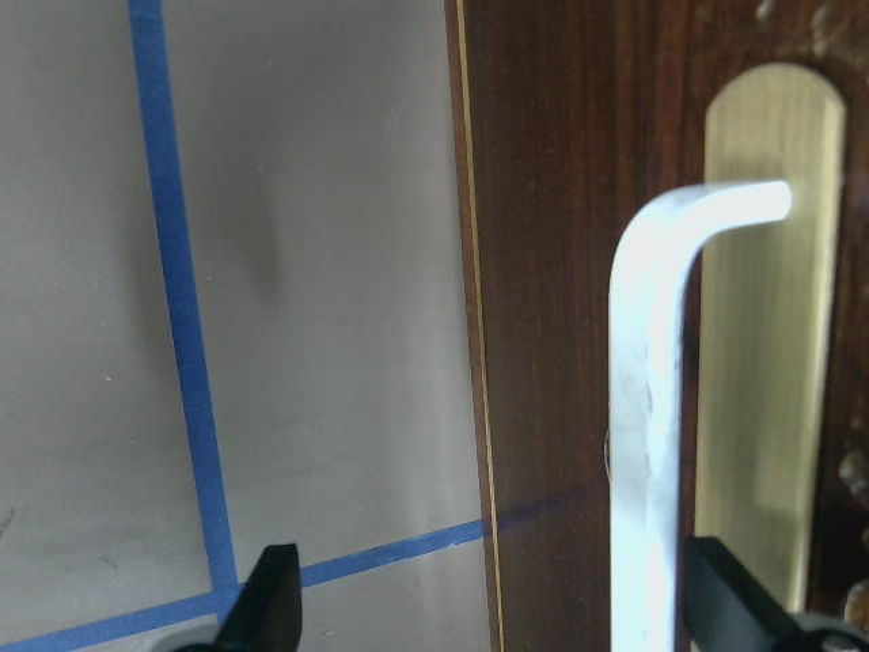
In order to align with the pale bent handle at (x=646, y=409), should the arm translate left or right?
Right.
